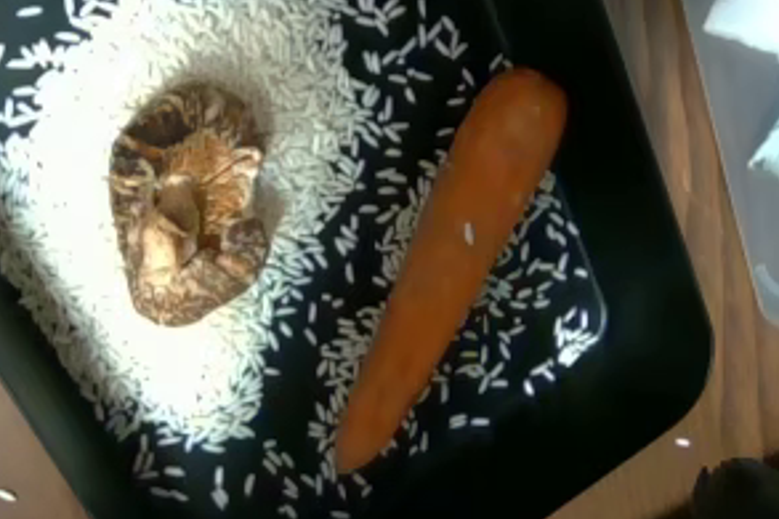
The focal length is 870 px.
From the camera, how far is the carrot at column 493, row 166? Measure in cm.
25.2 cm
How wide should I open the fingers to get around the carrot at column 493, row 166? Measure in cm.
2.5 cm
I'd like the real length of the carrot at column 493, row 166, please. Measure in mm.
134 mm
